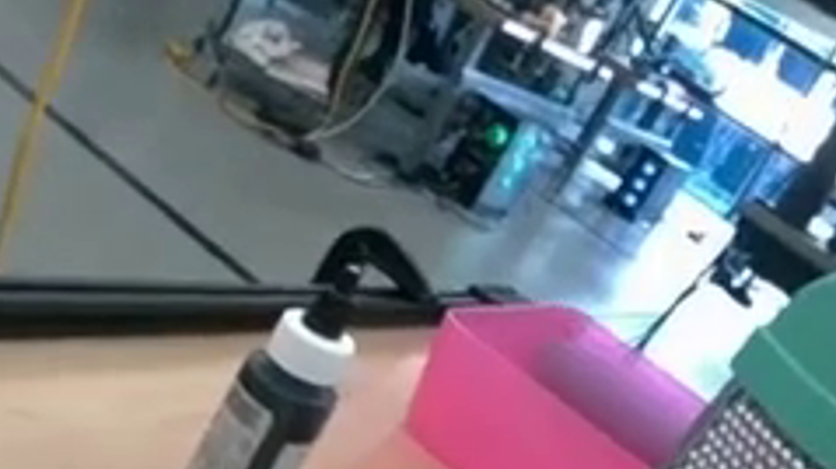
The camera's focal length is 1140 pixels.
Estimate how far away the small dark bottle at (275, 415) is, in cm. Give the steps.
Real size: about 3.1 cm
Edge pixels: (232, 392), (311, 436)
Apparent size = sqrt((311 - 232)^2 + (436 - 392)^2) = 90 px
Depth = focal length * real size / apparent size = 1140 * 3.1 / 90 = 39.3 cm
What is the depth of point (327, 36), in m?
4.700
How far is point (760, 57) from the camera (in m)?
4.656
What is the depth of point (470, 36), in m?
4.703
